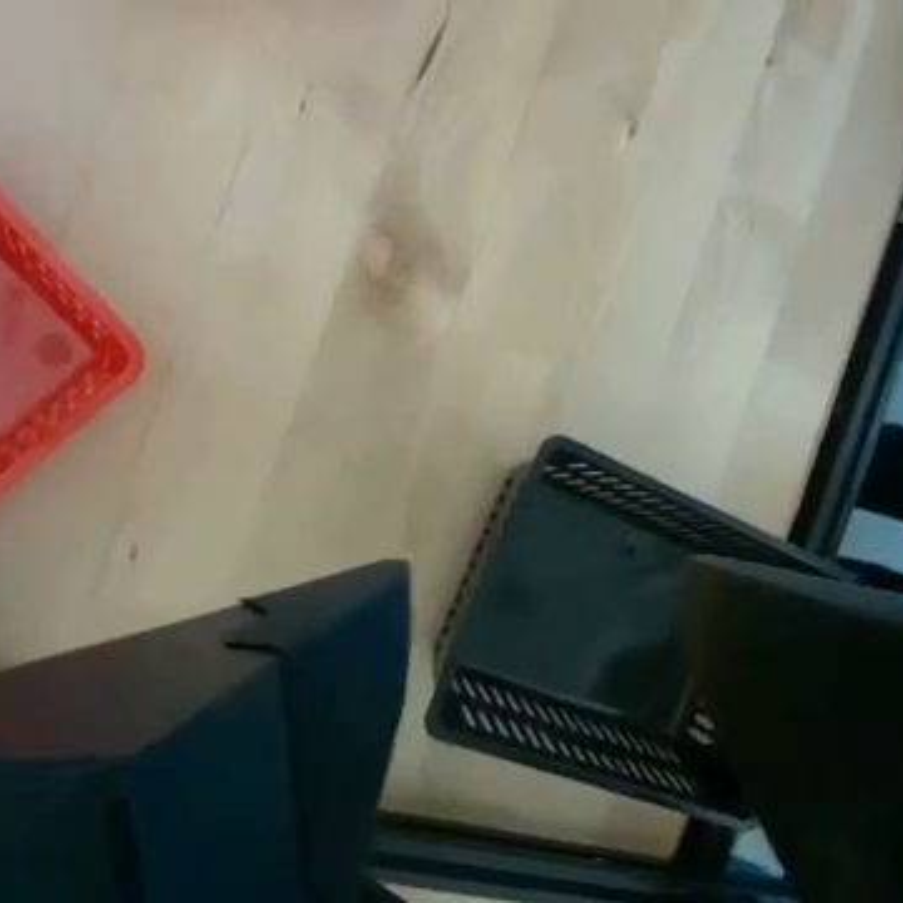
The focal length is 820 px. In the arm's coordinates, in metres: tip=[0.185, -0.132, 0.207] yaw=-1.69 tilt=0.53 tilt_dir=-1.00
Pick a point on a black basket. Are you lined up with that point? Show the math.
Black basket: at (565, 698)
Spot straight below the gripper: (538, 600)
Offset right in the image: about 0.143 m
Offset up in the image: about -0.097 m
Image right, in the arm's axes = (cos(yaw), sin(yaw)) = (cos(-1.69), sin(-1.69)) = (-0.119, -0.993)
Image up, in the arm's axes = (-sin(yaw), cos(yaw)) = (0.993, -0.119)
Move = offset right * image right + offset up * image up = 0.143 * (-0.119, -0.993) + (-0.097) * (0.993, -0.119) = (-0.113, -0.130) m
Target = tip + move = (0.185, -0.132) + (-0.113, -0.130) = (0.072, -0.262) m
Length of the move = sqrt((-0.113)^2 + (-0.130)^2) = 0.172 m
Lined up (within 0.02 m)? 0.172 >= 0.02, so no
